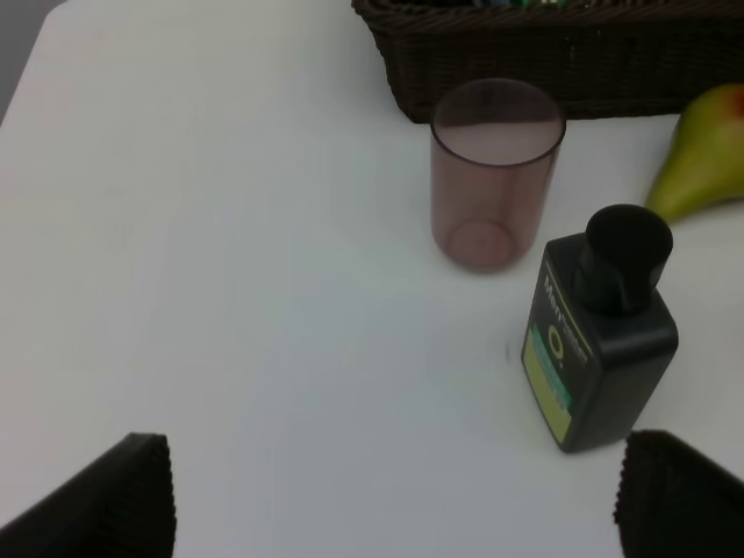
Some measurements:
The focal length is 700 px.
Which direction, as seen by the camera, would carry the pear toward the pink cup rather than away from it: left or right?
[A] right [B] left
[B] left
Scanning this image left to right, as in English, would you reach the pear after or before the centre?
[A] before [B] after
[B] after
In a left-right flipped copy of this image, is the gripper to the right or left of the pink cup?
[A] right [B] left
[A] right
